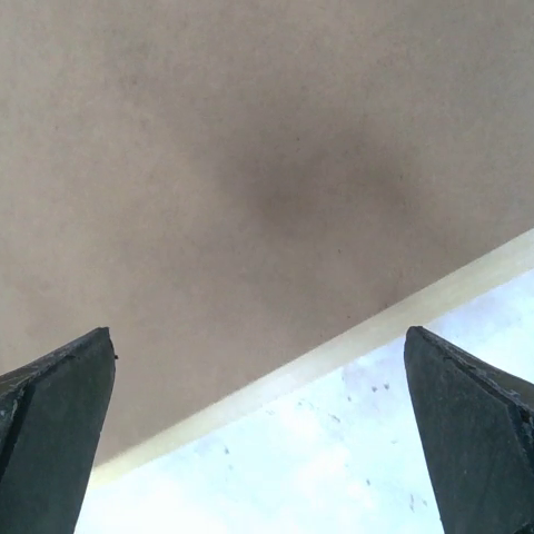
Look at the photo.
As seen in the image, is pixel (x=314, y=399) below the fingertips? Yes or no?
yes
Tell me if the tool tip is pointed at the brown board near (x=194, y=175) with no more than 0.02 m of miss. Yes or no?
no
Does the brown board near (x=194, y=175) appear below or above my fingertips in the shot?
above
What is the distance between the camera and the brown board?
0.220 m
